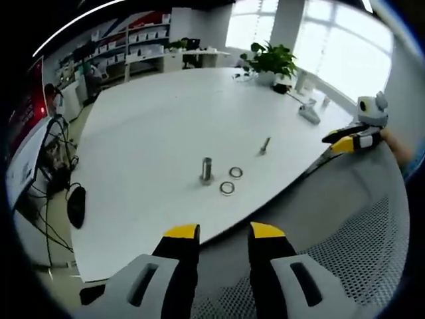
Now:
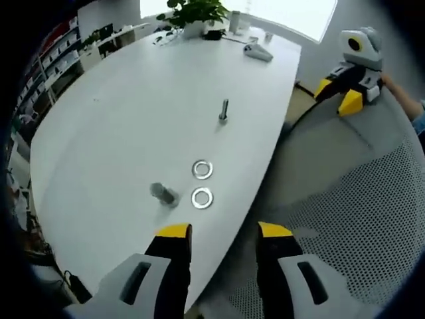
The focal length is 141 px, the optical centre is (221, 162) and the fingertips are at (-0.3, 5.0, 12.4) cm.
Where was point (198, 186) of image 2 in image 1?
[228, 181]
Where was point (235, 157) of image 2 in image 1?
[261, 176]
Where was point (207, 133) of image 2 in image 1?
[247, 155]
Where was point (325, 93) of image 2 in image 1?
[330, 139]
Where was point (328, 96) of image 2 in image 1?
[333, 142]
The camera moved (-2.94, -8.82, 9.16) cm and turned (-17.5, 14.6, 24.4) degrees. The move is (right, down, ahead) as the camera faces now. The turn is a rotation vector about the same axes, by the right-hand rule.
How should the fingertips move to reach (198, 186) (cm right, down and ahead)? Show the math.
Same point in image 1: (228, 181)
Lens distortion: small
Corrected for the turn = (228, 181) rotated by (17.5, -14.6, -24.4) degrees = (191, 142)
Disparity in y = 142 − 186 = -44 px
Pixels from centre = 142 − 162 = -20 px
Depth = (focal length × move down − pixels from centre × move ahead) ÷ disparity = (141 × (-8.82) − (-20) × 9.16) ÷ (-44) = (-1243.62 − (-183.2)) ÷ (-44) = -1060.42 ÷ (-44) = 24.1 cm
Right of the camera = (x − centre x) × depth ÷ focal length = (198 − 221) × 24.1 ÷ 141 = -3.9 cm
Down from the camera = (y − centre y) × depth ÷ focal length = (186 − 162) × 24.1 ÷ 141 = 4.1 cm
From the fingertips = (right, down, depth) − fingertips = (-3.9, 4.1, 24.1) − (-0.3, 5.0, 12.4) = (-3.6, -0.9, 11.7) cm
Would the fingertips close on that exact spot? no
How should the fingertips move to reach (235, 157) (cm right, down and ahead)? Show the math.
Same point in image 1: (261, 176)
Lens distortion: small
Corrected for the turn = (261, 176) rotated by (17.5, -14.6, -24.4) degrees = (218, 124)
Disparity in y = 124 − 157 = -33 px
Pixels from centre = 124 − 162 = -38 px
Depth = (focal length × move down − pixels from centre × move ahead) ÷ disparity = (141 × (-8.82) − (-38) × 9.16) ÷ (-33) = (-1243.62 − (-348.08)) ÷ (-33) = -895.54 ÷ (-33) = 27.1 cm
Right of the camera = (x − centre x) × depth ÷ focal length = (235 − 221) × 27.1 ÷ 141 = 2.7 cm
Down from the camera = (y − centre y) × depth ÷ focal length = (157 − 162) × 27.1 ÷ 141 = -1.0 cm
From the fingertips = (right, down, depth) − fingertips = (2.7, -1.0, 27.1) − (-0.3, 5.0, 12.4) = (3.0, -6.0, 14.7) cm
Would the fingertips close on that exact spot? no
